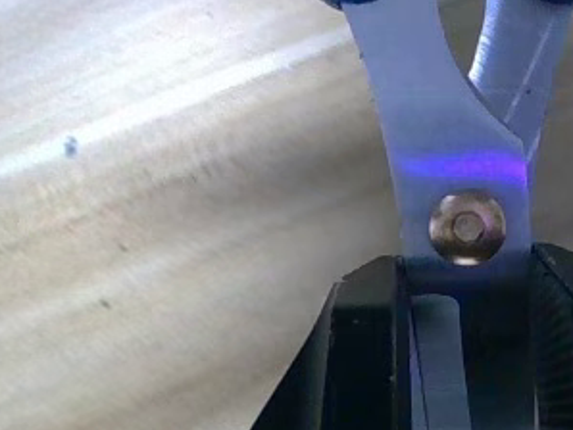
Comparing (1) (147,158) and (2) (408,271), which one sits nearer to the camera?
(2) (408,271)

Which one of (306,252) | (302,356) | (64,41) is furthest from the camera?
(64,41)

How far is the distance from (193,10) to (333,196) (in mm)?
51

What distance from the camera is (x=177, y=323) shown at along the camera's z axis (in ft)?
0.48

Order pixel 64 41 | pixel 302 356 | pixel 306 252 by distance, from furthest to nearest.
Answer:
pixel 64 41, pixel 306 252, pixel 302 356

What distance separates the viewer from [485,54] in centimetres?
9.2

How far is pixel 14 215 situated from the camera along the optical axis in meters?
0.16

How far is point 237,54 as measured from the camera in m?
0.16

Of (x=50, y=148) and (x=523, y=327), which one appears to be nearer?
(x=523, y=327)

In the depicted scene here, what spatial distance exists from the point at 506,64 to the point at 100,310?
92 millimetres

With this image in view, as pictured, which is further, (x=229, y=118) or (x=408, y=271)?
(x=229, y=118)

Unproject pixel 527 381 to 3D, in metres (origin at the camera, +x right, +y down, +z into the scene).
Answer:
(0.031, 0.022, 0.095)

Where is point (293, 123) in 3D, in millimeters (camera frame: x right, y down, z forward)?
(1, -18, 150)

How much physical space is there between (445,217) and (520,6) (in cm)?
2.8

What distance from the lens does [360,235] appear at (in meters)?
0.14

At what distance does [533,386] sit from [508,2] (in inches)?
1.93

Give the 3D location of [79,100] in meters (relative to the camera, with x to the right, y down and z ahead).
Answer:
(-0.042, -0.023, 0.161)

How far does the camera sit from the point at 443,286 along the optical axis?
95 millimetres

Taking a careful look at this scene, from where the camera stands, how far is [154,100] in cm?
15.8

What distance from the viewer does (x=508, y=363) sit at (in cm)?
9.5

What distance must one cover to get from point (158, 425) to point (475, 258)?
0.07 meters

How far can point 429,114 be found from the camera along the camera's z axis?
0.303ft
